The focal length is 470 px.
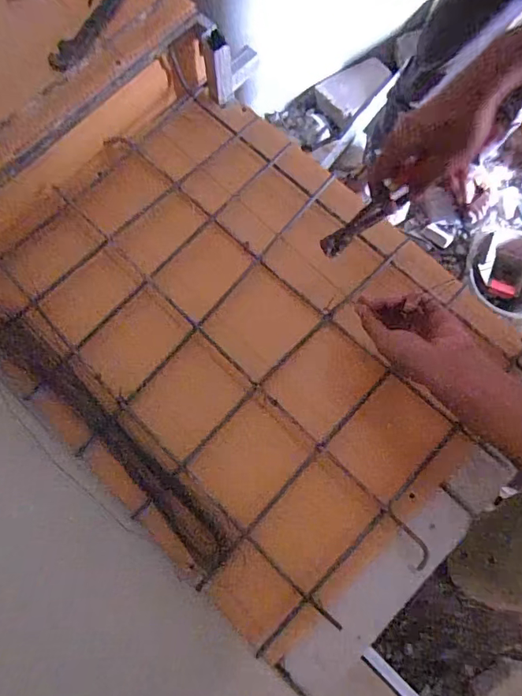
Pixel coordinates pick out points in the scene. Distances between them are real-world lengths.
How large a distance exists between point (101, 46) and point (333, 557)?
0.74 meters

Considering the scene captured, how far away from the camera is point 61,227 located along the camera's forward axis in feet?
2.35

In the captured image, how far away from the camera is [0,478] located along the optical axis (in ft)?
1.85

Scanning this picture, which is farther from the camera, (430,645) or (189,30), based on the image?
(430,645)

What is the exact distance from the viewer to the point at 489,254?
1.38 m

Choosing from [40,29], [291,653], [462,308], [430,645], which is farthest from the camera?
[430,645]

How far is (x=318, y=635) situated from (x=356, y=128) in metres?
1.54

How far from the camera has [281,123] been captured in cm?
172.8

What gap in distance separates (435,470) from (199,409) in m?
0.32

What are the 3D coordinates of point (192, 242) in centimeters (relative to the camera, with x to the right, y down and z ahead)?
(-9.4, -14.3, 66.5)

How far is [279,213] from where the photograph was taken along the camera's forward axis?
0.69 m

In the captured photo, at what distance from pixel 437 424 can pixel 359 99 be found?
1.42m

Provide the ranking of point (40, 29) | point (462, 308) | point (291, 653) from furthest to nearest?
point (40, 29)
point (462, 308)
point (291, 653)

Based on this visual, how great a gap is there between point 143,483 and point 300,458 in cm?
20.3

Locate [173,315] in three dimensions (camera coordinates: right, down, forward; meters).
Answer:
(-0.120, -0.042, 0.648)

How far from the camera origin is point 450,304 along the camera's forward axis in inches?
25.06

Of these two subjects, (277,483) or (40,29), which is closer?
(277,483)

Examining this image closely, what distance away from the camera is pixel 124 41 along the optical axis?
67.6 centimetres

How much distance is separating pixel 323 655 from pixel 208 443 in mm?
296

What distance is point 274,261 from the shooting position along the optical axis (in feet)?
2.23

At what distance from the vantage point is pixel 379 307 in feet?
1.79

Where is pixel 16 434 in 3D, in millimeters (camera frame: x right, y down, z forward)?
(-312, 113, 595)

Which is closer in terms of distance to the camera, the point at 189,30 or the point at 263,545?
the point at 263,545
